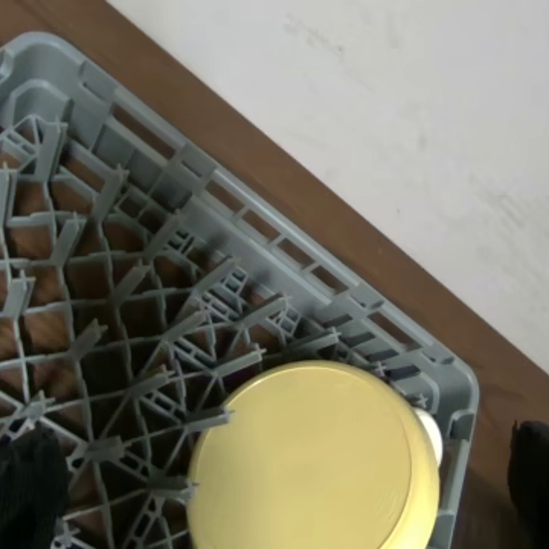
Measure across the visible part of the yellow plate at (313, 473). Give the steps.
True size: about 17.1 cm
Edges: (194, 455), (433, 455)
Apparent size = 433 - 194 = 239 px
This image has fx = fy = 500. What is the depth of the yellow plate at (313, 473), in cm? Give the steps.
Depth = focal length * true size / apparent size = 500 * 17.1 / 239 = 35.8 cm
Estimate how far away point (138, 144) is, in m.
0.41
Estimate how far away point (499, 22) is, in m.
0.40
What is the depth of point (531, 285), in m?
0.60
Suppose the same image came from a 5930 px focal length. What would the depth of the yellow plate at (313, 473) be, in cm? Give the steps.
Depth = focal length * true size / apparent size = 5930 * 17.1 / 239 = 424.3 cm
